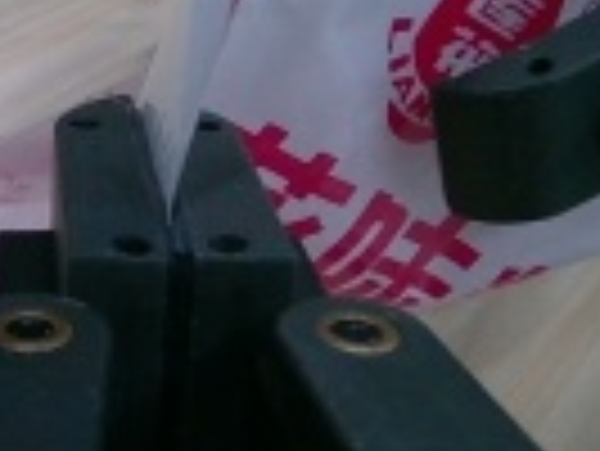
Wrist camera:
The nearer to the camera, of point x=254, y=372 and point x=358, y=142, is point x=254, y=372.
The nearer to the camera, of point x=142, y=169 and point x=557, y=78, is point x=142, y=169.
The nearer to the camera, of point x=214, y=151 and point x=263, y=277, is point x=263, y=277.
